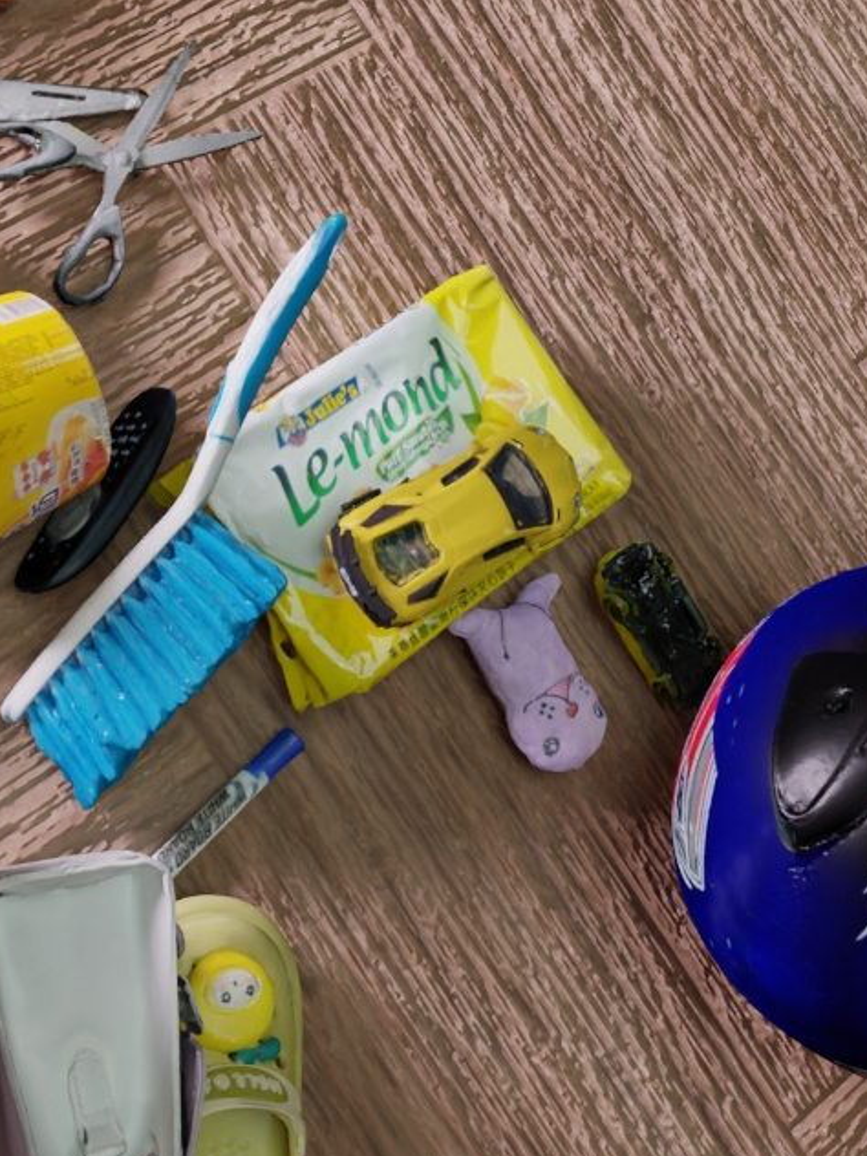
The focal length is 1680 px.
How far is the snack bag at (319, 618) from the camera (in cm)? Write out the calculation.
Edge pixels: (270, 643), (593, 417)
Actual span parallel to the image plane ≈ 21.9 cm
Span in the image = √((593 - 270)² + (643 - 417)²) = 394 px
Depth = focal length · actual span / span in the image = 1680 · 21.9 / 394 = 93.4 cm
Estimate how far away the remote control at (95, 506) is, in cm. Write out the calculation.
Edge pixels: (173, 392), (33, 593)
Actual span parallel to the image plane ≈ 13.1 cm
Span in the image = √((173 - 33)² + (593 - 392)²) = 245 px
Depth = focal length · actual span / span in the image = 1680 · 13.1 / 245 = 89.8 cm
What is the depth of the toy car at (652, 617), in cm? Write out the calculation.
Edge pixels: (609, 552), (699, 706)
Actual span parallel to the image plane ≈ 10.4 cm
Span in the image = √((699 - 609)² + (706 - 552)²) = 178 px
Depth = focal length · actual span / span in the image = 1680 · 10.4 / 178 = 98.2 cm
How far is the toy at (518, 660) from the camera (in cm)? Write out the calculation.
Edge pixels: (490, 608), (571, 771)
Actual span parallel to the image plane ≈ 10.3 cm
Span in the image = √((571 - 490)² + (771 - 608)²) = 182 px
Depth = focal length · actual span / span in the image = 1680 · 10.3 / 182 = 95.1 cm
